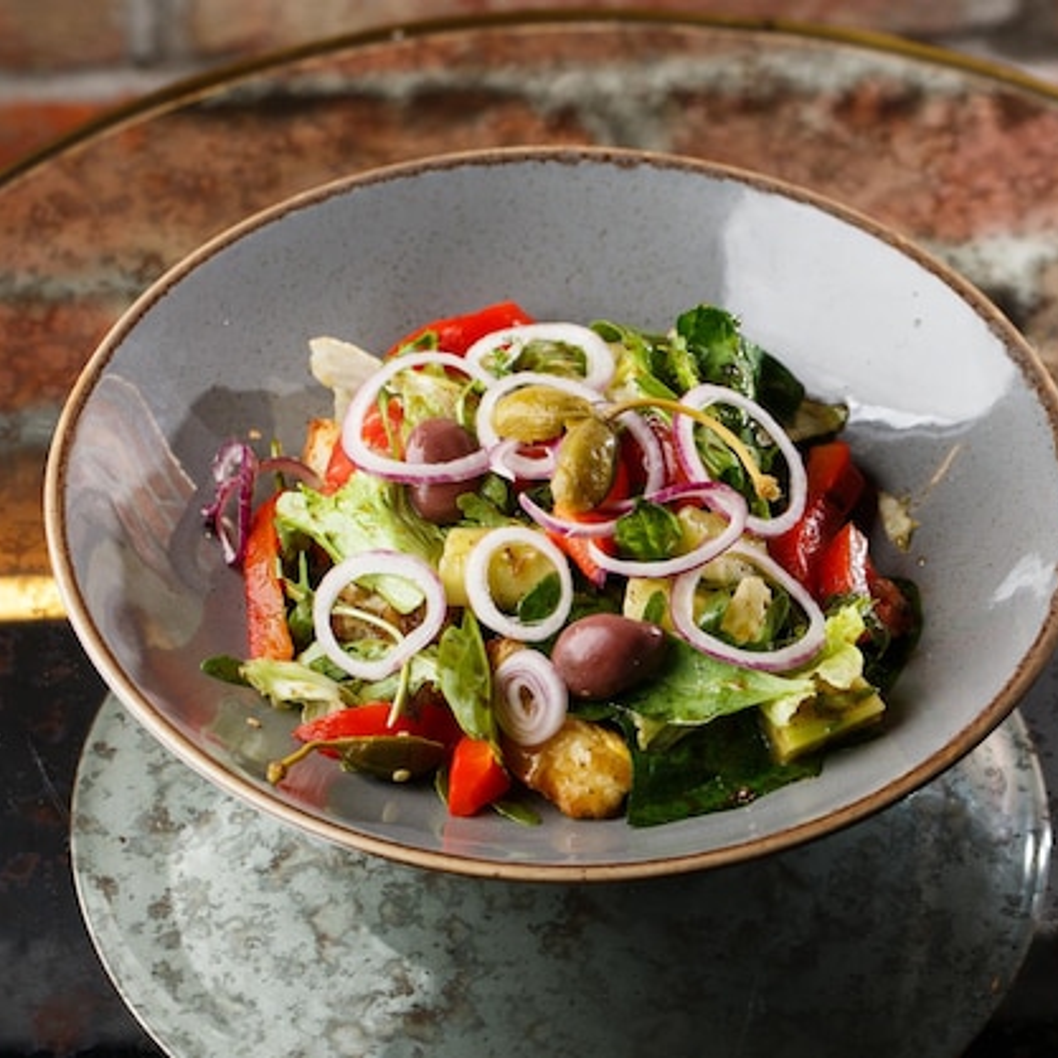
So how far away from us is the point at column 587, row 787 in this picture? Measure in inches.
Its depth is about 26 inches.
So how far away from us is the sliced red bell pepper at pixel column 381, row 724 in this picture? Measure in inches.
Its depth is about 27 inches.
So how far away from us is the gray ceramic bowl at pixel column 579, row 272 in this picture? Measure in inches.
Its depth is about 31 inches.
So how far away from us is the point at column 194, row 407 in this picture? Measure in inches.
Its depth is about 29 inches.
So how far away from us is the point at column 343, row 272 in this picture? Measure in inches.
Its depth is about 30 inches.
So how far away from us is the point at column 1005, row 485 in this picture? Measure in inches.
Its depth is about 28 inches.
